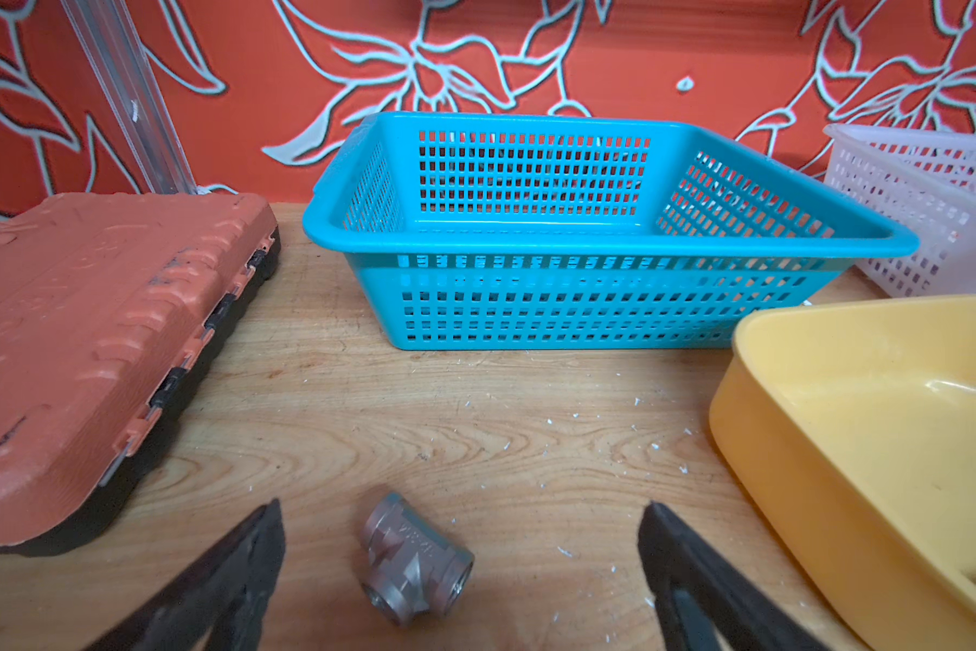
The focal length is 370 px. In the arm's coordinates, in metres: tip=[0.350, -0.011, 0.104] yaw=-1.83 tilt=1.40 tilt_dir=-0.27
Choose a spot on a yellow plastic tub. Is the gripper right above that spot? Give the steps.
Yellow plastic tub: pixel (836, 360)
Where the gripper would land: (456, 635)
Gap right in the picture ≈ 0.246 m
Gap up in the picture ≈ 0.126 m
Picture right, in the arm's axes = (cos(yaw), sin(yaw)) = (cos(-1.83), sin(-1.83)) = (-0.256, -0.967)
Picture up, in the arm's axes = (-sin(yaw), cos(yaw)) = (0.967, -0.256)
Move = gap right * picture right + gap up * picture up = 0.246 * (-0.256, -0.967) + 0.126 * (0.967, -0.256) = (0.059, -0.270) m
Target = tip + move = (0.350, -0.011) + (0.059, -0.270) = (0.409, -0.281) m
Length of the move = sqrt(0.059^2 + (-0.270)^2) = 0.276 m
Lined up (within 0.02 m)? 0.276 >= 0.02, so no
